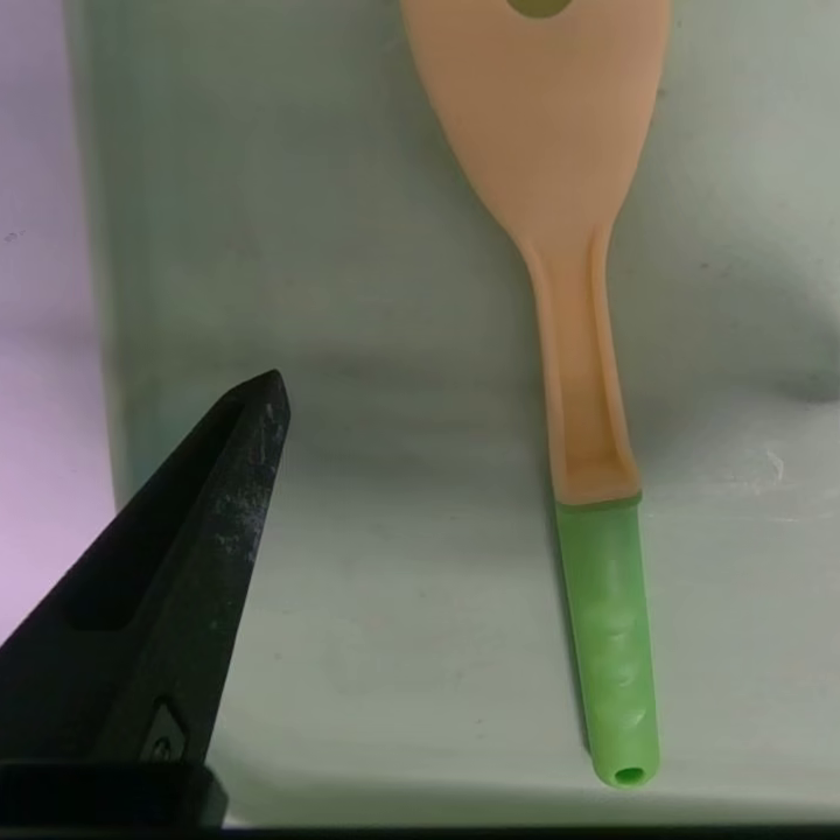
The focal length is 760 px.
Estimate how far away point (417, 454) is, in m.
0.136
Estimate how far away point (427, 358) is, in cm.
12.9
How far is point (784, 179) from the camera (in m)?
0.119
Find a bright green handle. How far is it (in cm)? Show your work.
Pixel: (596, 529)
Opposite edges: (575, 647), (649, 641)
Apparent size = sqrt((649 - 575)**2 + (647 - 641)**2) = 74 px
True size ~ 1.4 cm
Distance from the camera = focal length * true size / apparent size = 760 * 1.4 / 74 = 14.4 cm
